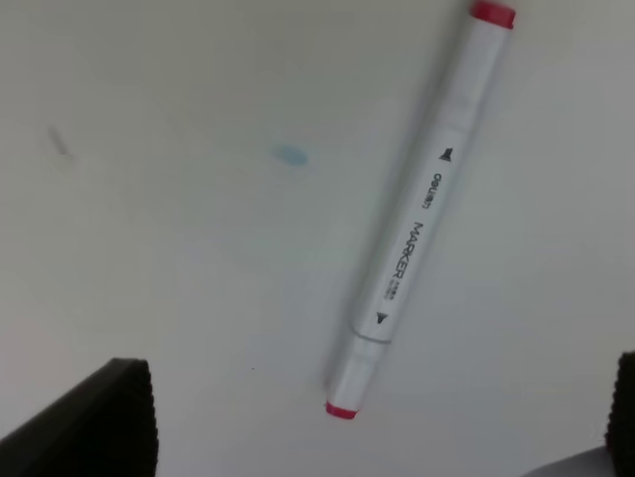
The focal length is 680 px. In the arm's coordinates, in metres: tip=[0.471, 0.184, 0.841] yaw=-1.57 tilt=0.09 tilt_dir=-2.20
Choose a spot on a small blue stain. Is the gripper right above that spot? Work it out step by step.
Small blue stain: pixel (291, 156)
Where the gripper would land: (348, 158)
Error right in the image ≈ -0.018 m
Error up in the image ≈ 0.001 m
Image right, in the arm's axes = (cos(yaw), sin(yaw)) = (cos(-1.57), sin(-1.57)) = (0.001, -1.000)
Image up, in the arm's axes = (-sin(yaw), cos(yaw)) = (1.000, 0.001)
Move = error right × image right + error up × image up = -0.018 × (0.001, -1.000) + 0.001 × (1.000, 0.001) = (0.001, 0.018) m
Goal = tip + move = (0.471, 0.184) + (0.001, 0.018) = (0.472, 0.202) m
Distance to move = √(0.001² + 0.018²) = 0.018 m
Lined up (within 0.02 m)? 0.018 < 0.02, so yes
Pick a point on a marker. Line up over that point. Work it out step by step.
Marker: pixel (360, 364)
Where the gripper would land: (348, 158)
Error right in the image ≈ 0.003 m
Error up in the image ≈ -0.076 m
Image right, in the arm's axes = (cos(yaw), sin(yaw)) = (cos(-1.57), sin(-1.57)) = (0.001, -1.000)
Image up, in the arm's axes = (-sin(yaw), cos(yaw)) = (1.000, 0.001)
Move = error right × image right + error up × image up = 0.003 × (0.001, -1.000) + (-0.076) × (1.000, 0.001) = (-0.076, -0.003) m
Goal = tip + move = (0.471, 0.184) + (-0.076, -0.003) = (0.395, 0.181) m
Distance to move = √((-0.076)² + (-0.003)²) = 0.076 m
Lined up before moving (within 0.02 m)? 0.076 ≥ 0.02, so no
